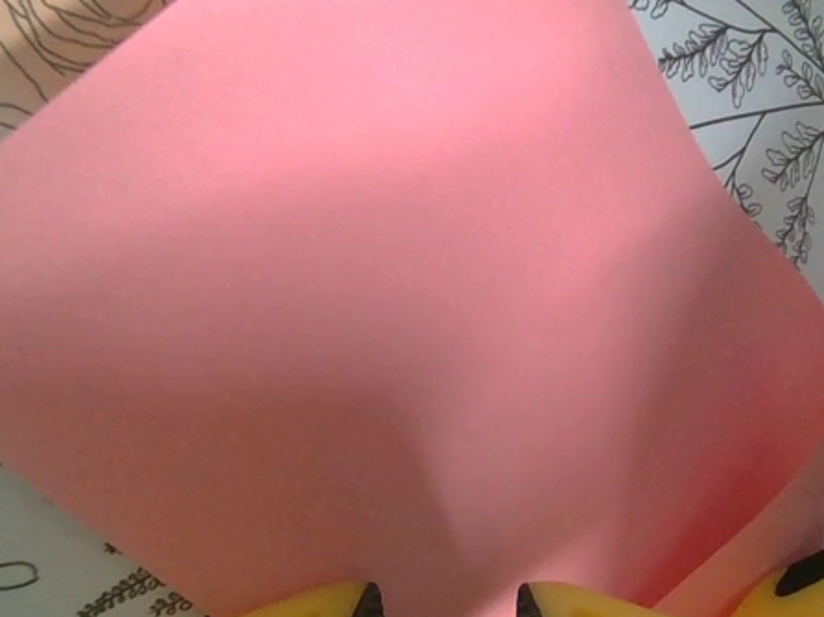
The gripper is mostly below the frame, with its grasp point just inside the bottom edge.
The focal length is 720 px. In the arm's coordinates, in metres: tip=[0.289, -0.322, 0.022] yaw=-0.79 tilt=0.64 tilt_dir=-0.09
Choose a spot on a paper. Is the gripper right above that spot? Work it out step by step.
Paper: pixel (393, 275)
Going straight down, the gripper lands at: (432, 601)
Gap right in the picture ≈ -0.006 m
Gap up in the picture ≈ 0.044 m
Picture right, in the arm's axes = (cos(yaw), sin(yaw)) = (cos(-0.79), sin(-0.79)) = (0.704, -0.710)
Picture up, in the arm's axes = (-sin(yaw), cos(yaw)) = (0.710, 0.704)
Move = gap right × picture right + gap up × picture up = -0.006 × (0.704, -0.710) + 0.044 × (0.710, 0.704) = (0.027, 0.035) m
Target = tip + move = (0.289, -0.322) + (0.027, 0.035) = (0.316, -0.287) m
Distance to move = √(0.027² + 0.035²) = 0.044 m
Lined up (within 0.02 m)? 0.044 ≥ 0.02, so no
